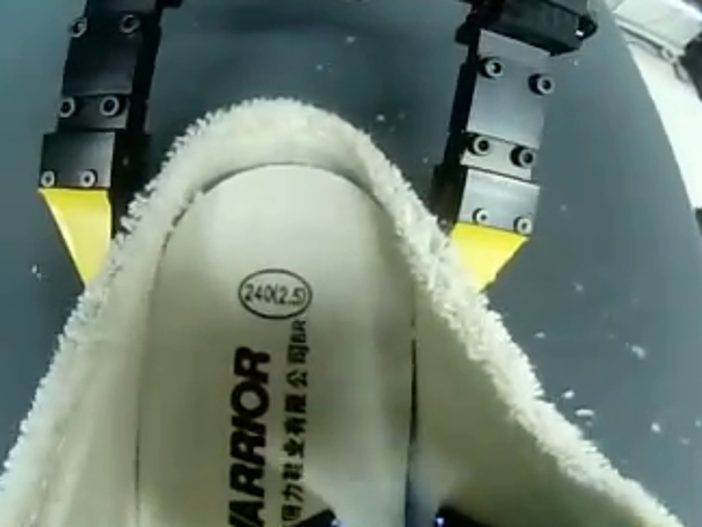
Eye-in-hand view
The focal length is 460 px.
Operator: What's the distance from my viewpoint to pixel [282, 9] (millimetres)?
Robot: 179 millimetres or so.
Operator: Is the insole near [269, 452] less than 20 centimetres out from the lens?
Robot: Yes
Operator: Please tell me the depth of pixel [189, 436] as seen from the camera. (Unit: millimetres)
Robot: Somewhere near 100 millimetres.
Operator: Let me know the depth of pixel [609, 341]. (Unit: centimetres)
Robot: 15.9 centimetres, roughly.
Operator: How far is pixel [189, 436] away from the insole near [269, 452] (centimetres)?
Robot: I'd say 2.0 centimetres.
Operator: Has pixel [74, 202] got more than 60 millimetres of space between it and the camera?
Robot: Yes
